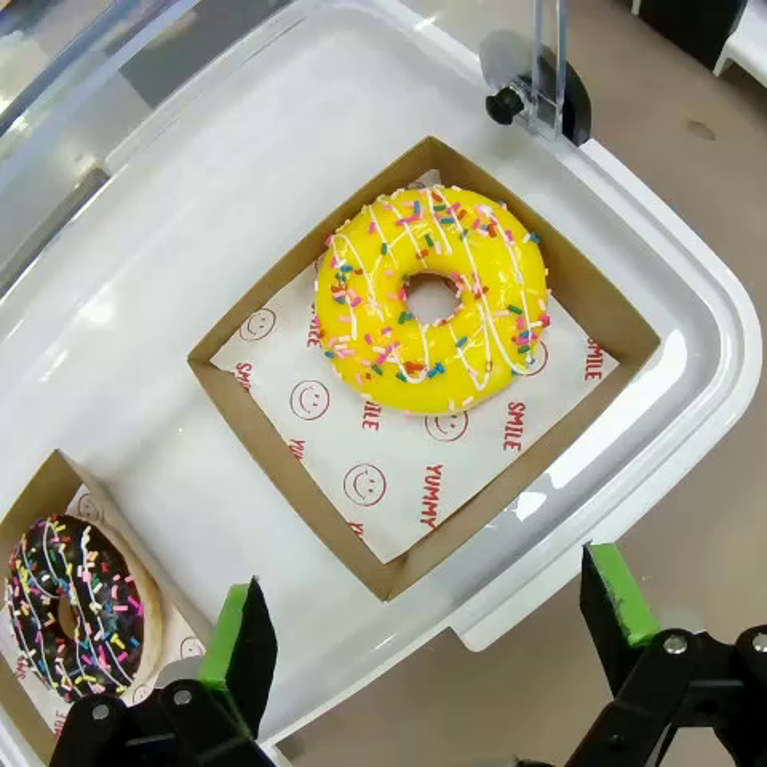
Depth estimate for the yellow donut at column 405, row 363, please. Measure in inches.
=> 8.4 in
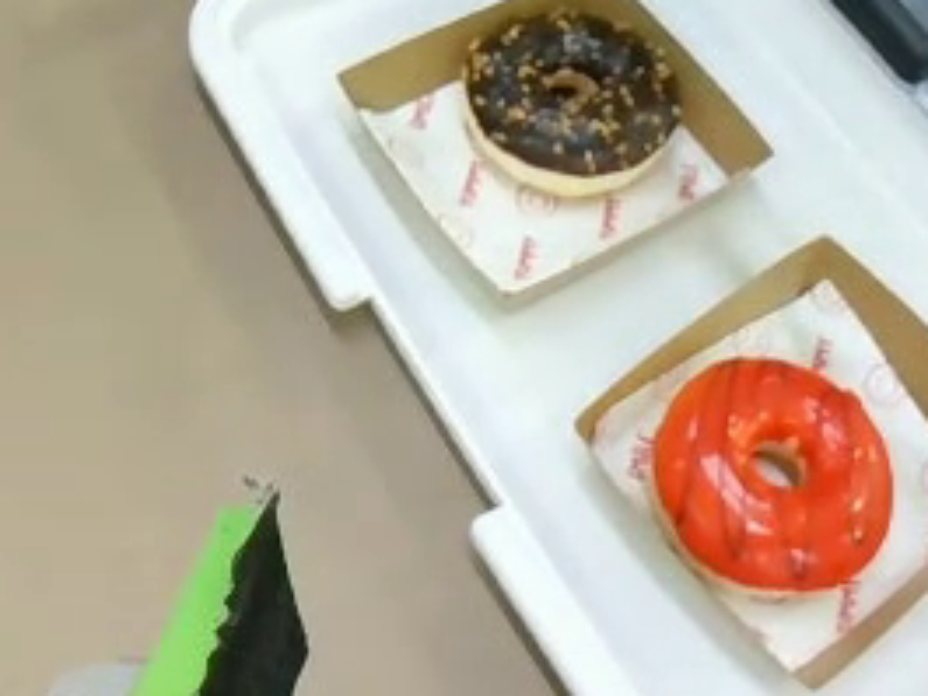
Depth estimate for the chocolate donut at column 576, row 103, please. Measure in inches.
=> 21.1 in
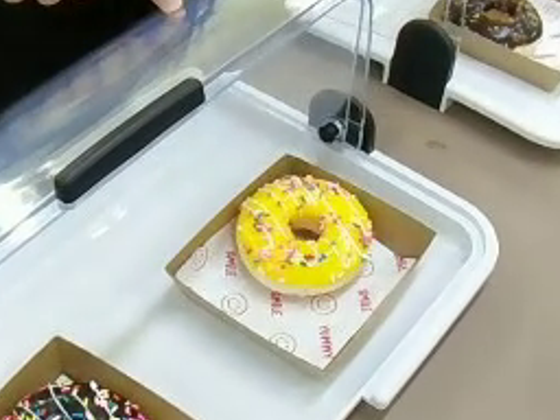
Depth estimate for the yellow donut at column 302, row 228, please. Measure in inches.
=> 21.8 in
